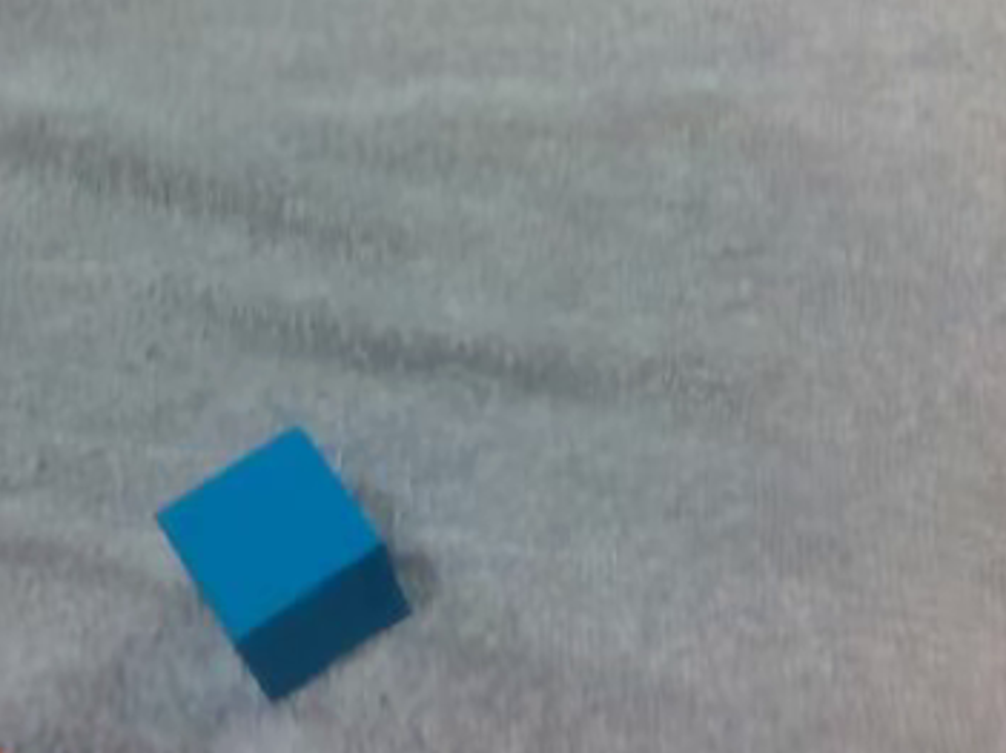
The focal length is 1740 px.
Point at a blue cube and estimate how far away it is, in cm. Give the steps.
Position in the image: (276, 542)
Opposite edges: (227, 467), (344, 650)
Size in pixels = √((344 − 227)² + (650 − 467)²) = 217 px
Physical size ≈ 4.8 cm
Depth = focal length × physical size ÷ size in pixels = 1740 × 4.8 ÷ 217 = 38.5 cm
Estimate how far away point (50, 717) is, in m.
0.393
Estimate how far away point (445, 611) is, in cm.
39.4
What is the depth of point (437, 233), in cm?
45.2
